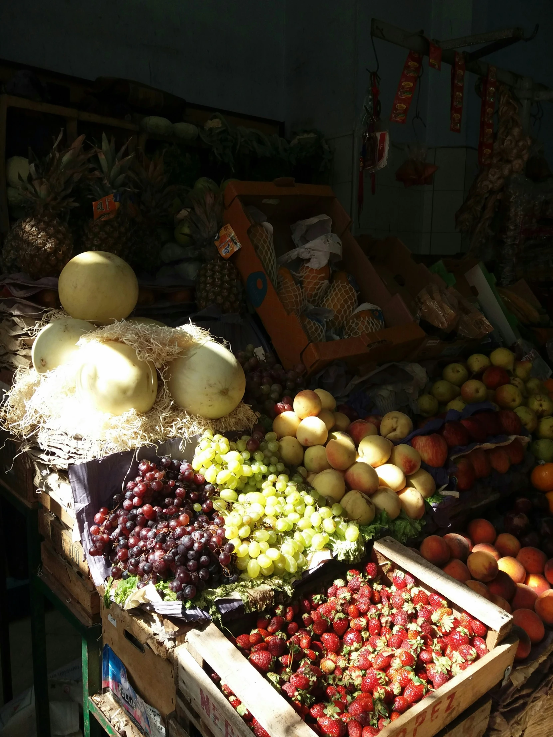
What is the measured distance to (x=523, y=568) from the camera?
86.4 inches

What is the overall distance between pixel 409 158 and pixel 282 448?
3.98m

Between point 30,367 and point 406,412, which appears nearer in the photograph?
point 30,367

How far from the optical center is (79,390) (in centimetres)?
205

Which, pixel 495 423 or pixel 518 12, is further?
pixel 518 12

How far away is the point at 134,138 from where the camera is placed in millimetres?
3547

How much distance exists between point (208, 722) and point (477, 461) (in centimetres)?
166

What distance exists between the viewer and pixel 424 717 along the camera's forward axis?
1381mm

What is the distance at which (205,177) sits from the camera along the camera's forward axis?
4031 millimetres

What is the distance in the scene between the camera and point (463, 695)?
151 cm

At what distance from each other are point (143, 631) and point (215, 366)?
101cm

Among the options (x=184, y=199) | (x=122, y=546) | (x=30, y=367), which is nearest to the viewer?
(x=122, y=546)

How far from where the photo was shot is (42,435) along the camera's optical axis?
2.01m

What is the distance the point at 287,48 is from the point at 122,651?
18.1ft

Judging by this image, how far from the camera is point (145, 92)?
12.6 feet

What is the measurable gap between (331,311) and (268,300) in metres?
0.41

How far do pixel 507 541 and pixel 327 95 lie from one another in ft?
14.3

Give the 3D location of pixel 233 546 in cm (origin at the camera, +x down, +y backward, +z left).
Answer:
(55, -167, 13)

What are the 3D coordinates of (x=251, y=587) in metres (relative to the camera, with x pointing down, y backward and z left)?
(0.69, -1.68, 0.08)

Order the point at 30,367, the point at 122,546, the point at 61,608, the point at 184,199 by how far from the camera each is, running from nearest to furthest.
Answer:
the point at 122,546 < the point at 61,608 < the point at 30,367 < the point at 184,199

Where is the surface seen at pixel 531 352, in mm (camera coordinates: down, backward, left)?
(-107, -3559, -1692)

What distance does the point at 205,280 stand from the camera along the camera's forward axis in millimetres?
2994

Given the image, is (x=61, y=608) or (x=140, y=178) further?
(x=140, y=178)
